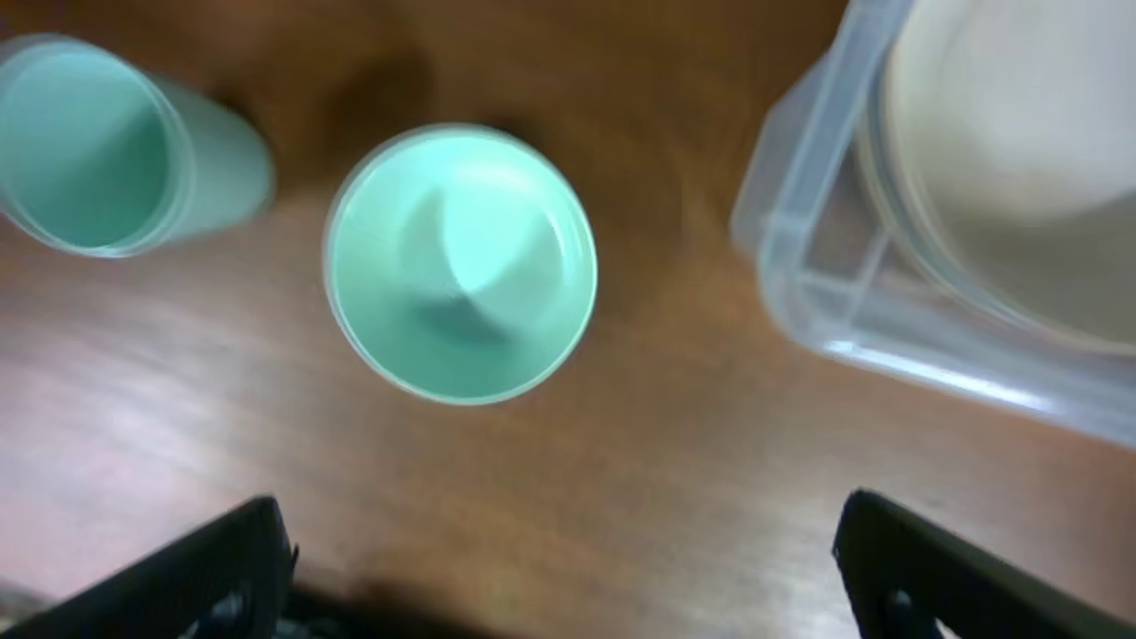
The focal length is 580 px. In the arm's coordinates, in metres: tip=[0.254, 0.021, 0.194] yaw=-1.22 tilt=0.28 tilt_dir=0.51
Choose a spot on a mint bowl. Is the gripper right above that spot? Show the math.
Mint bowl: at (464, 267)
Going straight down, the gripper lands at: (585, 333)
Offset right in the image ≈ -0.064 m
Offset up in the image ≈ 0.024 m
Image right, in the arm's axes = (cos(yaw), sin(yaw)) = (cos(-1.22), sin(-1.22)) = (0.344, -0.939)
Image up, in the arm's axes = (-sin(yaw), cos(yaw)) = (0.939, 0.344)
Move = offset right × image right + offset up × image up = -0.064 × (0.344, -0.939) + 0.024 × (0.939, 0.344) = (0.001, 0.068) m
Target = tip + move = (0.254, 0.021) + (0.001, 0.068) = (0.255, 0.089) m
Length of the move = √(0.001² + 0.068²) = 0.068 m
Lined up (within 0.02 m)? 0.068 ≥ 0.02, so no
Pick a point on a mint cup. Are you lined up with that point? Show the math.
Mint cup: at (107, 144)
Going straight down, the gripper lands at: (585, 333)
Offset right in the image ≈ -0.218 m
Offset up in the image ≈ 0.081 m
Image right, in the arm's axes = (cos(yaw), sin(yaw)) = (cos(-1.22), sin(-1.22)) = (0.344, -0.939)
Image up, in the arm's axes = (-sin(yaw), cos(yaw)) = (0.939, 0.344)
Move = offset right × image right + offset up × image up = -0.218 × (0.344, -0.939) + 0.081 × (0.939, 0.344) = (0.001, 0.233) m
Target = tip + move = (0.254, 0.021) + (0.001, 0.233) = (0.255, 0.254) m
Length of the move = √(0.001² + 0.233²) = 0.233 m
Lined up (within 0.02 m)? 0.233 ≥ 0.02, so no
